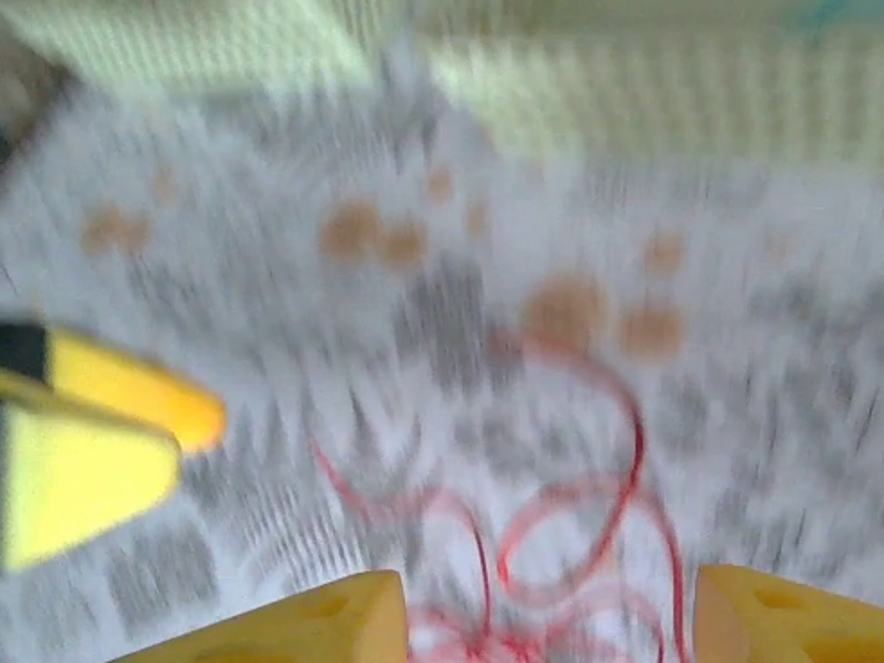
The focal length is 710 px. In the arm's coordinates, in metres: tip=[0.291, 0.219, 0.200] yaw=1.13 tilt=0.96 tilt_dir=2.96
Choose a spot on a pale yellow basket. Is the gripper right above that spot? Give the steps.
Pale yellow basket: pixel (306, 18)
Going straight down, the gripper lands at: (729, 659)
Offset right in the image ≈ -0.181 m
Offset up in the image ≈ 0.332 m
Image right, in the arm's axes = (cos(yaw), sin(yaw)) = (cos(1.13), sin(1.13)) = (0.427, 0.904)
Image up, in the arm's axes = (-sin(yaw), cos(yaw)) = (-0.904, 0.427)
Move = offset right × image right + offset up × image up = -0.181 × (0.427, 0.904) + 0.332 × (-0.904, 0.427) = (-0.377, -0.022) m
Target = tip + move = (0.291, 0.219) + (-0.377, -0.022) = (-0.086, 0.197) m
Distance to move = √((-0.377)² + (-0.022)²) = 0.378 m
Lined up (within 0.02 m)? 0.378 ≥ 0.02, so no
